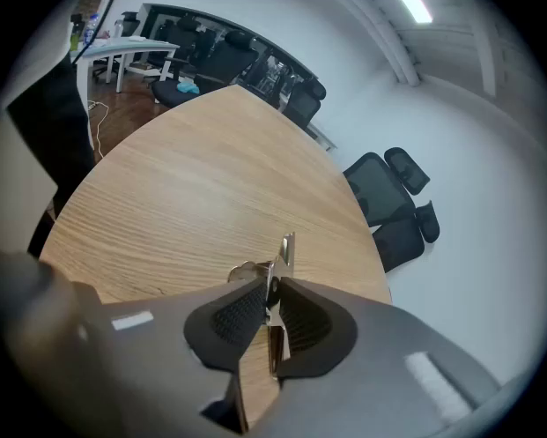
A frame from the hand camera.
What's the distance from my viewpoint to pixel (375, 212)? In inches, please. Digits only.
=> 23.4
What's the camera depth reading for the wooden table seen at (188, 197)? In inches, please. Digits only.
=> 4.3
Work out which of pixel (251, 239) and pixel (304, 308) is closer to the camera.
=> pixel (304, 308)
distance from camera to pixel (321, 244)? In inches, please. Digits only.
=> 8.3
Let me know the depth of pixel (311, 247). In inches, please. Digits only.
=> 7.4
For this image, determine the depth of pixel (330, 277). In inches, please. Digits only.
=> 7.3
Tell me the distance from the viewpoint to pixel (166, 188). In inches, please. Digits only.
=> 3.9
